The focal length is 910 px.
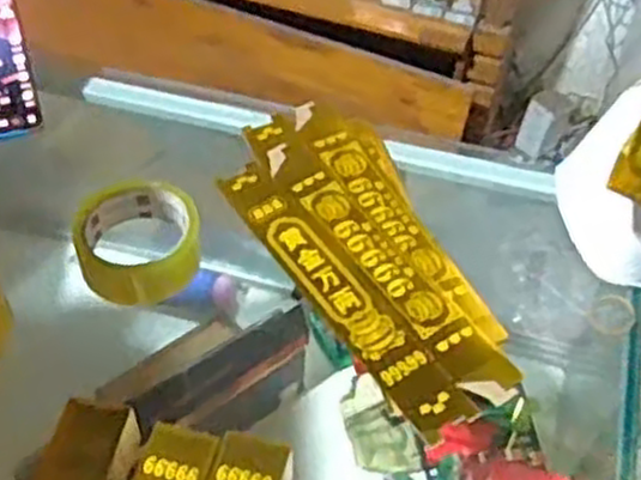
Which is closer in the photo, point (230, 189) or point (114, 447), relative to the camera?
point (114, 447)

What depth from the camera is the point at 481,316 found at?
0.638 metres

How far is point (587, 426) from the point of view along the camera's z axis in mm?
857

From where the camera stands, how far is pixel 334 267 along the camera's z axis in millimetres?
668

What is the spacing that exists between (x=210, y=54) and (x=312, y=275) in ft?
3.701

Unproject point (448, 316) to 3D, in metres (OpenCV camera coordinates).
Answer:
(0.089, 0.053, 0.637)

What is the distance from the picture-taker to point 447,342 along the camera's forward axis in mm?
623

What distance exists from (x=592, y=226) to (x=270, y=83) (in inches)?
42.40

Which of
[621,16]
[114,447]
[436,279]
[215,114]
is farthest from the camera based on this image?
[621,16]

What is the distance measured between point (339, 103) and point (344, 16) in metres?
0.163

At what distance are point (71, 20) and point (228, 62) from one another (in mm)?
323

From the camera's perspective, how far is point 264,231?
691 millimetres

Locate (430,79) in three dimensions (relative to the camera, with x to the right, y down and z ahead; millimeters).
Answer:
(193, -282, 1614)

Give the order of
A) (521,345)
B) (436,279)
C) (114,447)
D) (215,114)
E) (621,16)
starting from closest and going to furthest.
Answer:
(114,447) < (436,279) < (215,114) < (521,345) < (621,16)

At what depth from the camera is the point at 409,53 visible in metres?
1.638

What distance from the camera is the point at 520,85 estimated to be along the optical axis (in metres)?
1.909

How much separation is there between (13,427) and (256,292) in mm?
283

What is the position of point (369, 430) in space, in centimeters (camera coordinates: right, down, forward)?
(4.6, 18.0, 86.7)

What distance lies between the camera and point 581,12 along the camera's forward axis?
5.816ft

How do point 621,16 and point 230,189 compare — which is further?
point 621,16

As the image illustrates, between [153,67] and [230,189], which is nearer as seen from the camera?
[230,189]

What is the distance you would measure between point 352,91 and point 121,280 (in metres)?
1.044

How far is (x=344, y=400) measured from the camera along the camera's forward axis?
870mm
